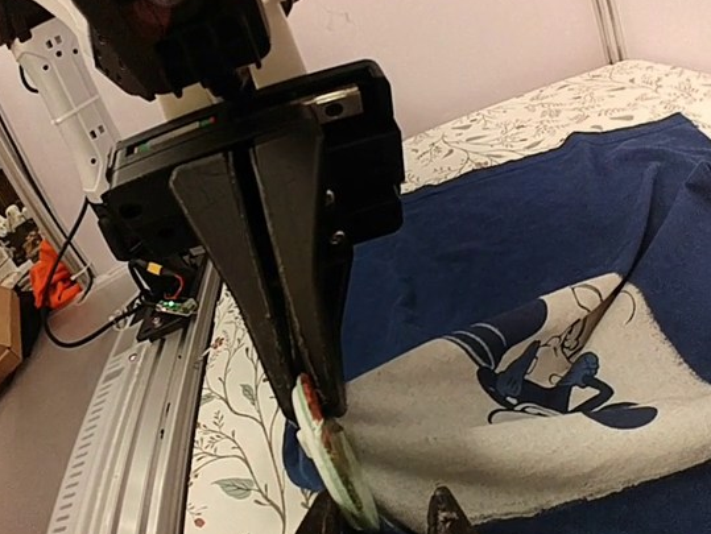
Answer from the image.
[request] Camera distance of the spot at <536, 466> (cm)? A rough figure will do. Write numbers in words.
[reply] Thirteen centimetres.
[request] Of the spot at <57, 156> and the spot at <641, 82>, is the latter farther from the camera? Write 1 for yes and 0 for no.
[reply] 0
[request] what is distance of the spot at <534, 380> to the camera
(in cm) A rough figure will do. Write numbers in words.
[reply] Twenty centimetres.
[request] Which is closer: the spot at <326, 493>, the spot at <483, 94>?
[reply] The spot at <326, 493>.
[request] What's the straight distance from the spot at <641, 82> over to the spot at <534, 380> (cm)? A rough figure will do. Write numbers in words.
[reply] Fifty-four centimetres.
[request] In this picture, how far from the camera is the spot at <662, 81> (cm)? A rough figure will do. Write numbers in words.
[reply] Forty-eight centimetres.
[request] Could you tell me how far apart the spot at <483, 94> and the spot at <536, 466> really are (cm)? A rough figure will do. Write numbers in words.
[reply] Sixty-seven centimetres.
